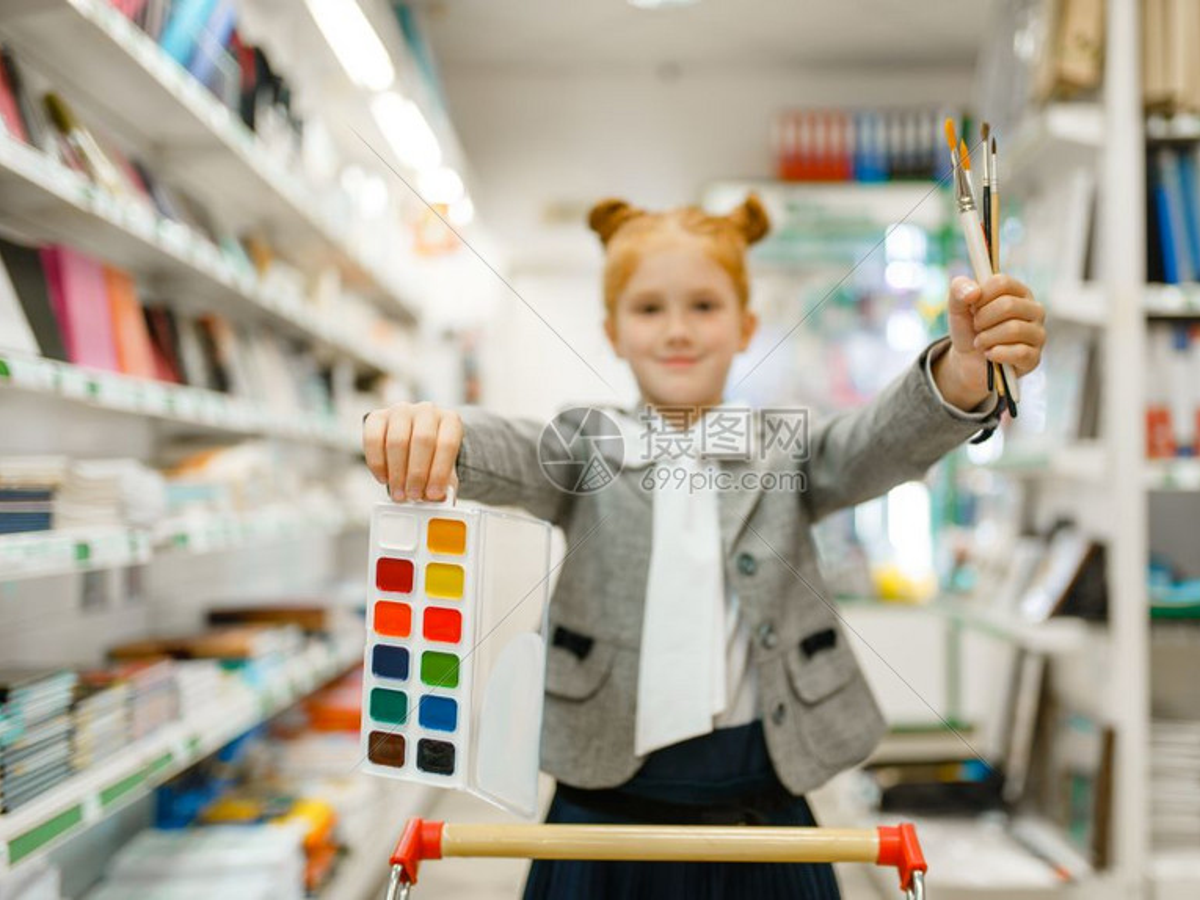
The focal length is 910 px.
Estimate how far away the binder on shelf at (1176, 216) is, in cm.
202.5
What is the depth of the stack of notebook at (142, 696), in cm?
147.9
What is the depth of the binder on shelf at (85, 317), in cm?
145.9
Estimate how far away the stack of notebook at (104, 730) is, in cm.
131.8
